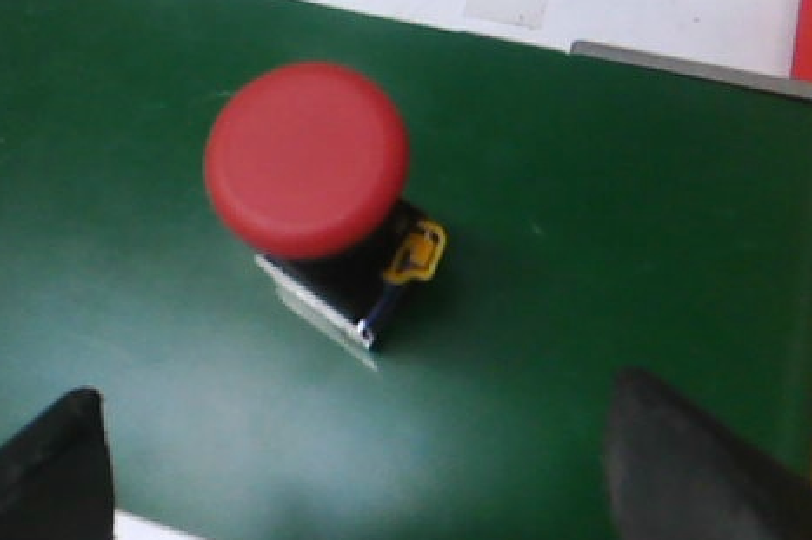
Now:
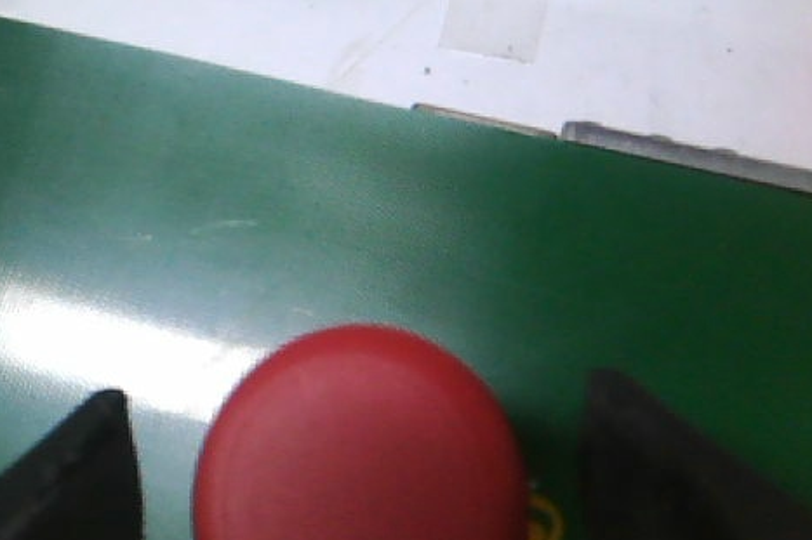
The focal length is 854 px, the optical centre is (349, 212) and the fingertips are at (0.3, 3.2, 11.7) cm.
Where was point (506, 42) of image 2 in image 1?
[518, 13]
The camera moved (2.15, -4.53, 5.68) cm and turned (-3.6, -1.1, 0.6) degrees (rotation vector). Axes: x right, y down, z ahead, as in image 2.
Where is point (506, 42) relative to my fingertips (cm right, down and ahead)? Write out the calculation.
In image 1: (518, 13)
Lens distortion: small
Corrected for the turn = (518, 13) rotated by (3.6, 1.1, -0.6) degrees = (536, -47)
Disparity in y = -47 - 42 = -89 px
Pixels from centre = -47 - 212 = -259 px
Depth = (focal length · move down - pixels from centre · move ahead) / disparity = (854 · (-4.53) - (-259) · 5.68) / (-89) = (-3868.62 - (-1471.12)) / (-89) = -2397.5 / (-89) = 26.9 cm
Right of the camera = (x - centre x) · depth / focal length = (506 - 349) · 26.9 / 854 = 4.9 cm
Down from the camera = (y - centre y) · depth / focal length = (42 - 212) · 26.9 / 854 = -5.4 cm
From the fingertips = (right, down, depth) - fingertips = (4.9, -5.4, 26.9) - (0.3, 3.2, 11.7) = (4.6, -8.6, 15.2) cm
Would the fingertips close on that exact spot? no
